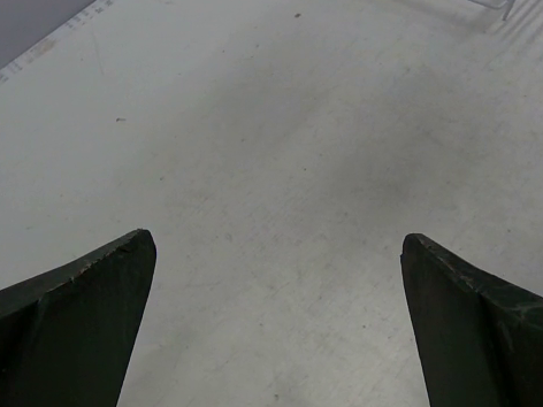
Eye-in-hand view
distance from point <413, 335> to point <430, 164>, in inches?
5.1 in.
Which of point <413, 335> and point <391, 192> is the camera farther from?
Point <391, 192>.
From where this photo was taken, how far away is point <482, 41>, in inches?
15.2 in.
Please report the distance between the lens and point <387, 186>. I need it in inches.
13.2 in.
